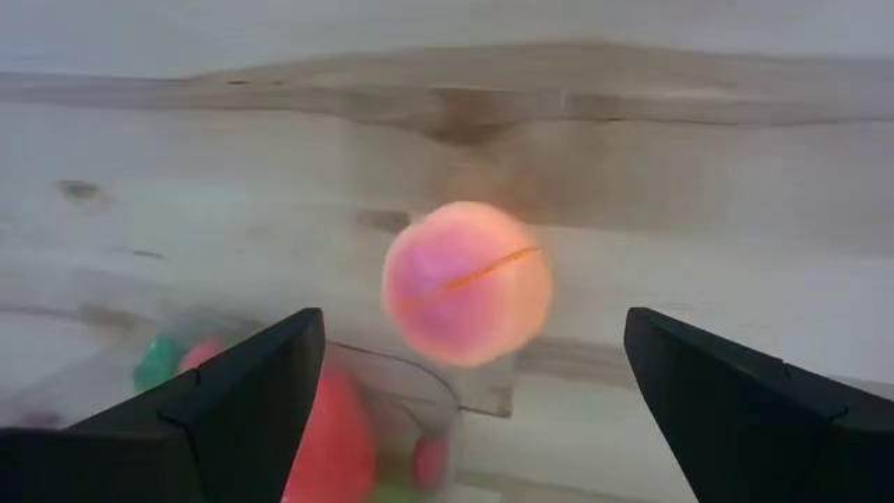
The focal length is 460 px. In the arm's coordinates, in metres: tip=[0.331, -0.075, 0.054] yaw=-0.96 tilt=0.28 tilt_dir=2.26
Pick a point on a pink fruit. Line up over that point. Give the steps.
Pink fruit: pixel (467, 284)
Where the gripper would land: (503, 291)
Offset right in the image ≈ -0.010 m
Offset up in the image ≈ 0.002 m
Image right, in the arm's axes = (cos(yaw), sin(yaw)) = (cos(-0.96), sin(-0.96)) = (0.574, -0.819)
Image up, in the arm's axes = (-sin(yaw), cos(yaw)) = (0.819, 0.574)
Move = offset right × image right + offset up × image up = -0.010 × (0.574, -0.819) + 0.002 × (0.819, 0.574) = (-0.004, 0.009) m
New position = tip + move = (0.331, -0.075) + (-0.004, 0.009) = (0.327, -0.066) m
Distance to move = √((-0.004)² + 0.009²) = 0.010 m
Lined up to begin with (within 0.02 m)? 0.010 < 0.02, so yes
